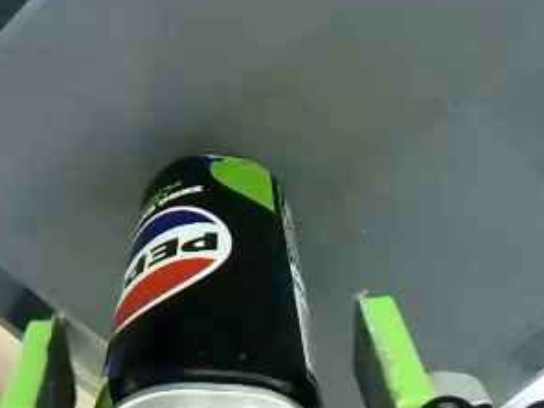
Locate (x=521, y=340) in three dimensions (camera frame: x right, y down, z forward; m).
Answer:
(0.111, 0.062, 0.279)

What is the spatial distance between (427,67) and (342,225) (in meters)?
0.065

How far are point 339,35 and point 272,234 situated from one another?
0.234 feet

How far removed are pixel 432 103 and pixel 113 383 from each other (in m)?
0.144

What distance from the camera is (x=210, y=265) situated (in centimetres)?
16.1

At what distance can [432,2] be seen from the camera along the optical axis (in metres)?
0.208

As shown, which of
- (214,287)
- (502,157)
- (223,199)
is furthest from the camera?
(502,157)

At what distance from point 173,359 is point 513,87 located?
0.512 ft

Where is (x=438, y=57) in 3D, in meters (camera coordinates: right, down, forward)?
(0.057, -0.048, 0.216)

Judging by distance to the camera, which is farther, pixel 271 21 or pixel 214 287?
pixel 271 21

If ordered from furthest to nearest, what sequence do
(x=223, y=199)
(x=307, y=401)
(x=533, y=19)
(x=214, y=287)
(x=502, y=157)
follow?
(x=502, y=157)
(x=533, y=19)
(x=223, y=199)
(x=214, y=287)
(x=307, y=401)

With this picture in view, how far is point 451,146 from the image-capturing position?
0.232 meters

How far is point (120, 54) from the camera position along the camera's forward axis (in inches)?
8.18

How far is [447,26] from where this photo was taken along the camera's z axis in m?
0.211

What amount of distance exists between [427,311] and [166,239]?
13.2 cm

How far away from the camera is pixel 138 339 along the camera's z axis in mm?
143

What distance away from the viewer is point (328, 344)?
26.9 cm

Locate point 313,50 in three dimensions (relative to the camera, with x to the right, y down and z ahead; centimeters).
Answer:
(1.4, -4.9, 21.2)

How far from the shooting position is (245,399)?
12.6 cm

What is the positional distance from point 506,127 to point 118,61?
0.138 metres

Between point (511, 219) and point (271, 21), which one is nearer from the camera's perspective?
point (271, 21)

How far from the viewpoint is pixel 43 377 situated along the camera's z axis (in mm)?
122

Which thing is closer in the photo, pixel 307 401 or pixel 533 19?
pixel 307 401
